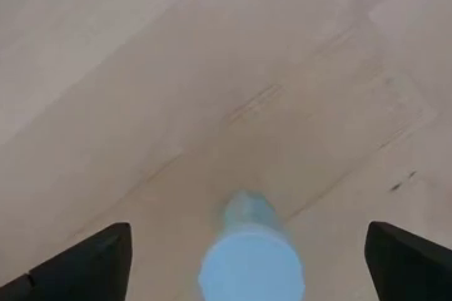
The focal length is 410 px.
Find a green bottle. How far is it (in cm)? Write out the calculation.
Pixel: (252, 272)
Opposite edges: (212, 245), (304, 285)
Apparent size = √((304 − 212)² + (285 − 245)²) = 100 px
Actual size ≈ 2.5 cm
Depth = focal length × actual size ÷ apparent size = 410 × 2.5 ÷ 100 = 10.2 cm
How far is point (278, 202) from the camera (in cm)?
16.0
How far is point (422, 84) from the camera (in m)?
0.150
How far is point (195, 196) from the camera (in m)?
0.162
